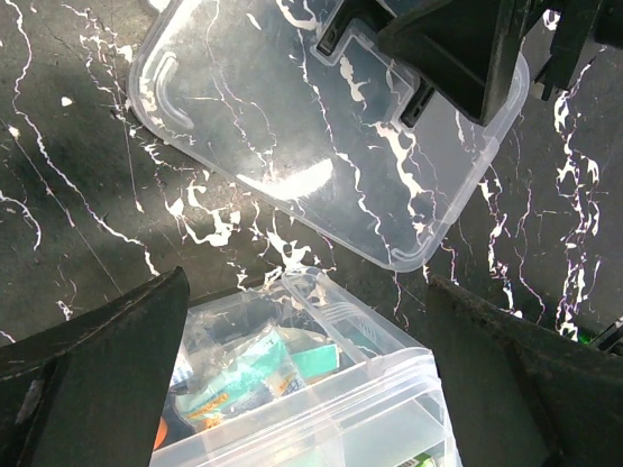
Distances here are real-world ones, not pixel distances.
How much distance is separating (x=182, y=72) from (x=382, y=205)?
152mm

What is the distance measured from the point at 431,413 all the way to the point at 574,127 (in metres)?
0.288

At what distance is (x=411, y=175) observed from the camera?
303mm

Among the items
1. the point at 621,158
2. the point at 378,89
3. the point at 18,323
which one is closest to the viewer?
the point at 18,323

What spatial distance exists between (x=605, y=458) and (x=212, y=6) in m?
0.234

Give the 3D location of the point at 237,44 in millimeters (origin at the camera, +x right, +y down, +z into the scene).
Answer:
(-39, -100, 230)

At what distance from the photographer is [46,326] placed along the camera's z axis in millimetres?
231

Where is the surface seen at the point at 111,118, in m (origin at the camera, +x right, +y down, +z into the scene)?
(-0.099, -0.057, 0.216)

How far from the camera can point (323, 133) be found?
266 mm

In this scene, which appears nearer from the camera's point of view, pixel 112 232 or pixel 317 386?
pixel 317 386

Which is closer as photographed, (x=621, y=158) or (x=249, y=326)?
(x=249, y=326)

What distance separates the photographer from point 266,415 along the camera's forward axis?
16.3 cm

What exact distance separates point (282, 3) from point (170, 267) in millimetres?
158

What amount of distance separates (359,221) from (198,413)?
152mm

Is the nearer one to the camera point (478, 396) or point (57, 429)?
point (57, 429)

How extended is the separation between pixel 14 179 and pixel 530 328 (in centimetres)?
22.3

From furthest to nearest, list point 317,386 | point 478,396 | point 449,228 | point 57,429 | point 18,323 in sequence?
point 449,228
point 18,323
point 317,386
point 478,396
point 57,429

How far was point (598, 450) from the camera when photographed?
6.1 cm

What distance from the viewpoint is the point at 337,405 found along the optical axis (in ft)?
0.544

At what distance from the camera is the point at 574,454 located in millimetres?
66

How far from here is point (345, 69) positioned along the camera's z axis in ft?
0.851

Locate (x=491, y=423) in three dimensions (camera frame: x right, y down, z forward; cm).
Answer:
(3.9, 4.1, 9.5)

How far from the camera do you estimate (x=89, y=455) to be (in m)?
0.085
